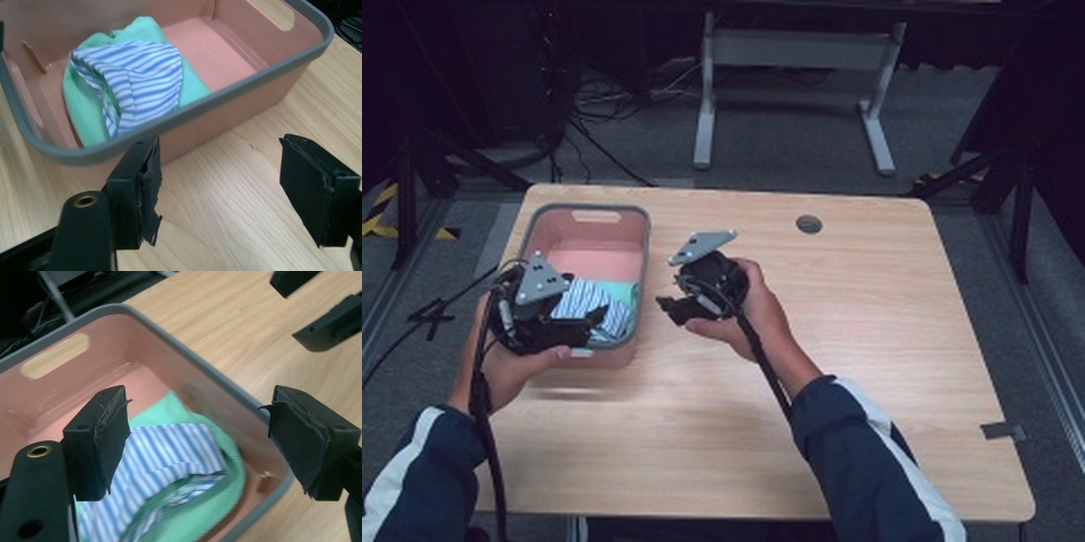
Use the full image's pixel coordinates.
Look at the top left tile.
Looking at the striped cloth at (131, 77) and the point at (171, 115), the camera sits closer to the point at (171, 115).
Judging by eye, the green cloth at (82, 96) is 26.3 centimetres from the camera.
From the viewpoint of this photo, the point at (43, 184) is 22.5 centimetres away.
The point at (249, 242) is at a depth of 20.4 centimetres.
